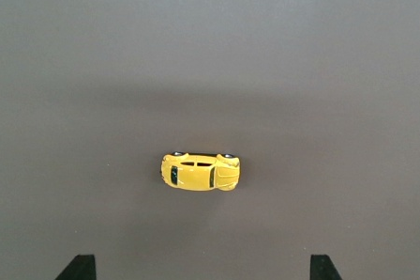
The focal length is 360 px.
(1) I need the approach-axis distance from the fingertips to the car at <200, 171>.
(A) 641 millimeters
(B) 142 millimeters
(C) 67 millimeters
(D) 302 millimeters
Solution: D
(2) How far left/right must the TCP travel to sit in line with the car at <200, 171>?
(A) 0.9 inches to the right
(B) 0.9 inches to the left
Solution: B
